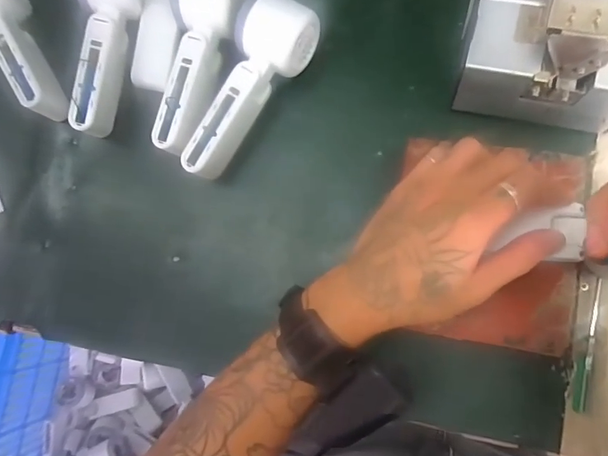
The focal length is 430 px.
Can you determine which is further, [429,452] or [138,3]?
[429,452]

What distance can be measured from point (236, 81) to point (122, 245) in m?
0.179

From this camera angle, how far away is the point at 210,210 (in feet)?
1.272

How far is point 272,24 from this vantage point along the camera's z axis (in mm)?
351

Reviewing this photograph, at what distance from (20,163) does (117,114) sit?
0.333ft

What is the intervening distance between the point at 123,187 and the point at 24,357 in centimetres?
54.5

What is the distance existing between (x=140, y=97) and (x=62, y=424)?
0.709 meters

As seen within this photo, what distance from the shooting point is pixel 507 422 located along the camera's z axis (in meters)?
0.328

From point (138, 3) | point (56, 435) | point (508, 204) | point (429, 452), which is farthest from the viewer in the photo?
point (56, 435)

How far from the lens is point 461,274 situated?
0.256m

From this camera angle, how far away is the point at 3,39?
1.296 ft

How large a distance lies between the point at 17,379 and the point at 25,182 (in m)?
0.508

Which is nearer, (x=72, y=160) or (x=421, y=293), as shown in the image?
(x=421, y=293)

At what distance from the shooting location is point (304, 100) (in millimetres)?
390

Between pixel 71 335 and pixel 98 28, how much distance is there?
10.51 inches

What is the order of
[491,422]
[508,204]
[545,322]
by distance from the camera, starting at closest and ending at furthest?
[508,204], [545,322], [491,422]

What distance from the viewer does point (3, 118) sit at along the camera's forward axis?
423mm

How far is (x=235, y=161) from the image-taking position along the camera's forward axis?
385 mm

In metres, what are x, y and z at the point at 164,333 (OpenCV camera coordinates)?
(-0.125, 0.095, 0.401)

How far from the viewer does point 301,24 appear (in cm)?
35.4

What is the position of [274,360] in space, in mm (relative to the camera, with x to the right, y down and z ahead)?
(-19, 86, 286)

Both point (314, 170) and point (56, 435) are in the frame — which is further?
point (56, 435)

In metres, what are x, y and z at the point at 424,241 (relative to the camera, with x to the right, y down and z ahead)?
(0.073, 0.008, 0.258)
